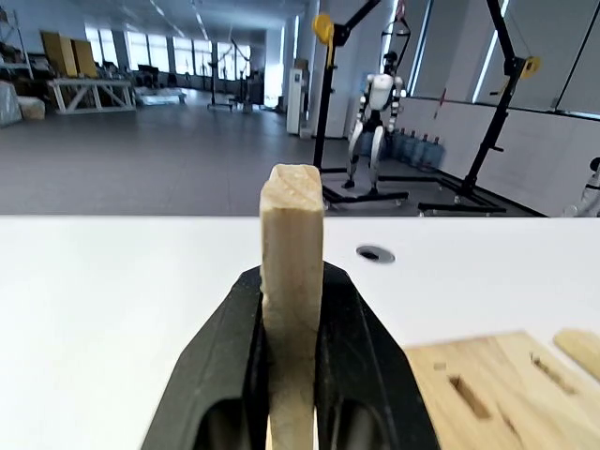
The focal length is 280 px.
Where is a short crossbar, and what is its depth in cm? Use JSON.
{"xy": [292, 211], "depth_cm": 5.7}
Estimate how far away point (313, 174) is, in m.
0.07
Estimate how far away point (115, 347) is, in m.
0.25
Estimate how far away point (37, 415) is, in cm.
19.3
